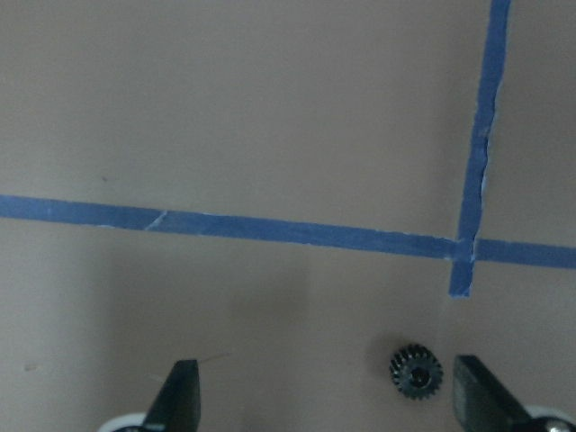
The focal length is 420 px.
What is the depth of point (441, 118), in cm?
18.4
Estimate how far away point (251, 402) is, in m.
0.193
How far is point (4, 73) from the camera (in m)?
0.181
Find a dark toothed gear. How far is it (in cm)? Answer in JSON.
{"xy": [417, 373], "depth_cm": 18.8}
